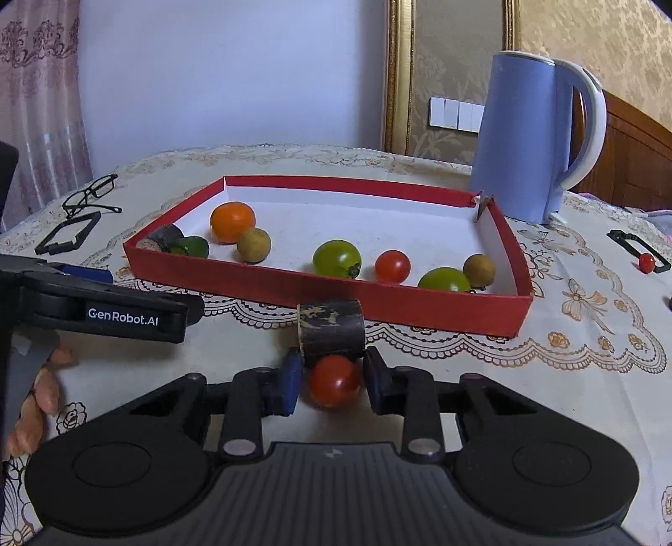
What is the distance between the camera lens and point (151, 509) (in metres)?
0.035

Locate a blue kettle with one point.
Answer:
(534, 139)

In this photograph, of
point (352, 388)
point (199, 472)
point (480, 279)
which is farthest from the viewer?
point (480, 279)

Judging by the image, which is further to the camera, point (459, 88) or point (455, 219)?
point (459, 88)

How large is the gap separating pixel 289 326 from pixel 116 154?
126.6 cm

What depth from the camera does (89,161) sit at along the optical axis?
38.32 inches

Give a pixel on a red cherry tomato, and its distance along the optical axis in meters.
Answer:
(334, 380), 0.123 meters

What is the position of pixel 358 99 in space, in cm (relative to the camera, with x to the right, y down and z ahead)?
(8.1, -56.3, 85.7)

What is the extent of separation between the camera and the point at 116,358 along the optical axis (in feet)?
0.538

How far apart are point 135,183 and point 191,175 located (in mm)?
128

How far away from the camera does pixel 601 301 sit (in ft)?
0.703

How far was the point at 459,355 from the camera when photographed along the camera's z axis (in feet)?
0.582

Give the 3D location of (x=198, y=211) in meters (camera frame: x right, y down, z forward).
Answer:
(-0.150, -0.078, 0.322)

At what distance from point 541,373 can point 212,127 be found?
43.29 inches

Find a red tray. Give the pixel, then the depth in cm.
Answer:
(378,296), 18.6 cm

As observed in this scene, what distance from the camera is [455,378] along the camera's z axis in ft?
0.534

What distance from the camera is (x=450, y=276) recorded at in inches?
7.49

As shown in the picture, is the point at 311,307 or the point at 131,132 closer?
the point at 311,307

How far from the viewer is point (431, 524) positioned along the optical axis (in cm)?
3.6

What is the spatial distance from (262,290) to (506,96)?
37.6 cm
